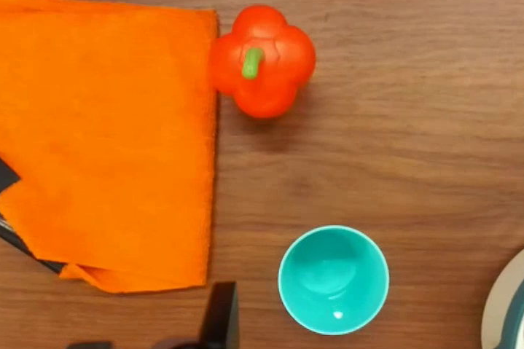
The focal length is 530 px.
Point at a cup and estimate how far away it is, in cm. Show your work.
Location: (334, 280)
Endpoints: (278, 280), (389, 280)
Span in the image = 389 - 278 = 111 px
Real span: about 6.1 cm
Distance from the camera = focal length * real span / span in the image = 530 * 6.1 / 111 = 29.1 cm
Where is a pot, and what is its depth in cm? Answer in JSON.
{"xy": [500, 310], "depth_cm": 28.1}
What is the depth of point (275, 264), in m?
0.314
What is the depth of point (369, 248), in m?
0.290
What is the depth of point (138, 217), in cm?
29.9
